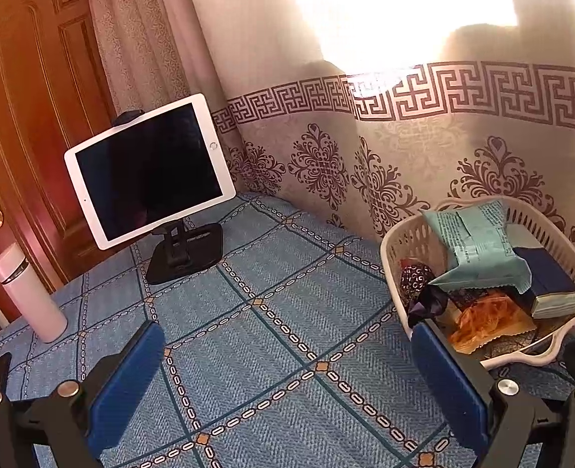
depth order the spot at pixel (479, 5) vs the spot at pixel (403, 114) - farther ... The spot at pixel (403, 114)
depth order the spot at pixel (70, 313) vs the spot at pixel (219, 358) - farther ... The spot at pixel (70, 313)
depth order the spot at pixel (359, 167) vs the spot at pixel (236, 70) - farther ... The spot at pixel (236, 70)
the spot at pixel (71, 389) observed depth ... 6.1 cm
